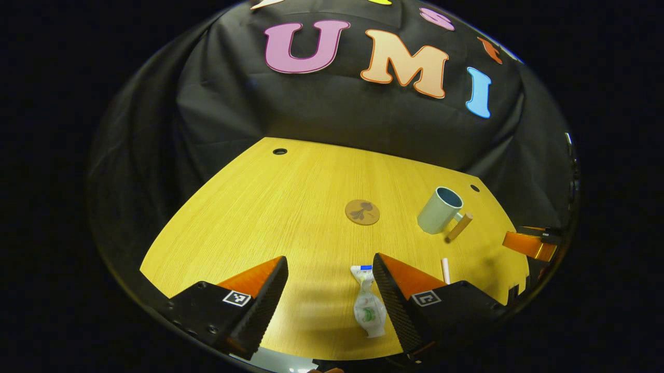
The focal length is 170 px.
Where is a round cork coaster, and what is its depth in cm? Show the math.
Position in the image: (363, 213)
Edges: (345, 212), (379, 212)
Span in pixels = 379 - 345 = 34 px
Real span ≈ 7.9 cm
Depth = focal length · real span / span in pixels = 170 · 7.9 / 34 = 39.5 cm
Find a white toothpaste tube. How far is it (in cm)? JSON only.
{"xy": [370, 309], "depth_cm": 17.7}
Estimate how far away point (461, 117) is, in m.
0.475
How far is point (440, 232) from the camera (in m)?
0.325
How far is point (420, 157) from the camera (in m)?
0.660
